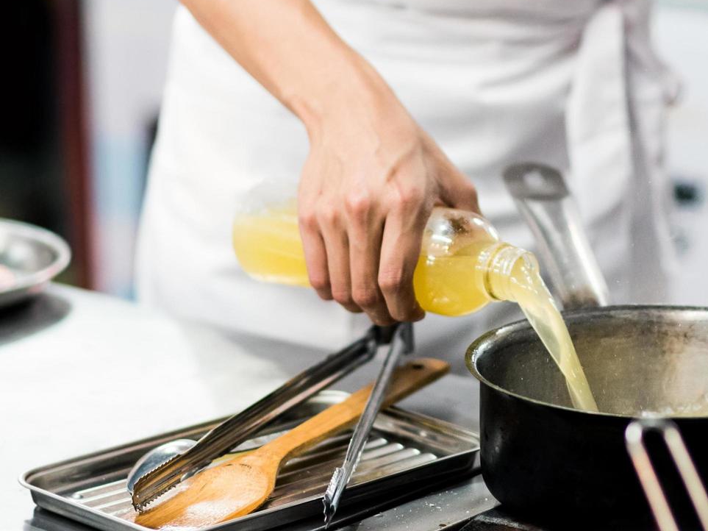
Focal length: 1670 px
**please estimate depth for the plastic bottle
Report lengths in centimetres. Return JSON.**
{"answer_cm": 108.9}

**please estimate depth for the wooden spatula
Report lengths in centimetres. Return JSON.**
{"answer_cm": 101.1}

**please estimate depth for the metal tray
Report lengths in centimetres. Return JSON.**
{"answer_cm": 103.6}

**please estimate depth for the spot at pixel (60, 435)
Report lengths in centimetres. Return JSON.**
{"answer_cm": 111.8}

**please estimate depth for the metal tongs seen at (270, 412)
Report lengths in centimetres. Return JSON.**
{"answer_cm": 108.2}

